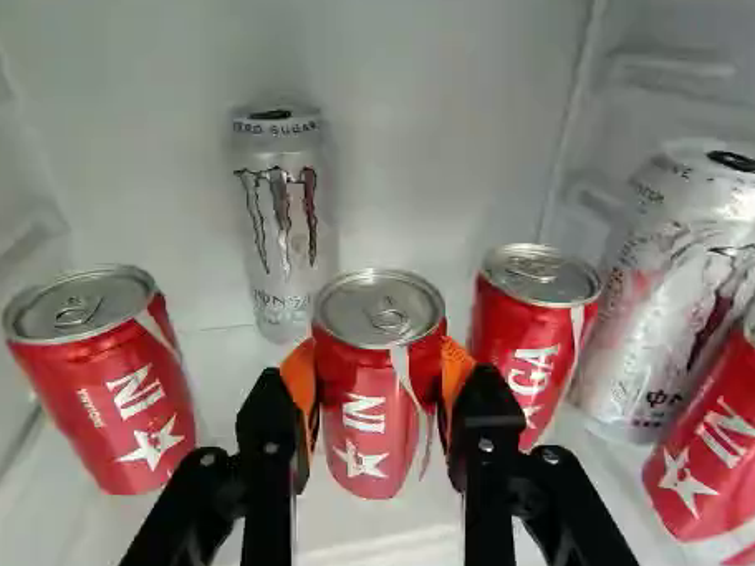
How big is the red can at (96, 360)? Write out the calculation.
True size ≈ 10.6 cm
Edges: (73, 276), (134, 494)
Size in the image = √((134 − 73)² + (494 − 276)²) = 226 px
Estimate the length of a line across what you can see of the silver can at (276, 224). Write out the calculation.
True size ≈ 5.4 cm
Edges: (242, 228), (330, 218)
Size in the image = √((330 − 242)² + (228 − 218)²) = 89 px
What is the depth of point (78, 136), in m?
0.247
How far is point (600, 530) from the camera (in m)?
0.100
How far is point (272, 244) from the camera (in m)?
0.241
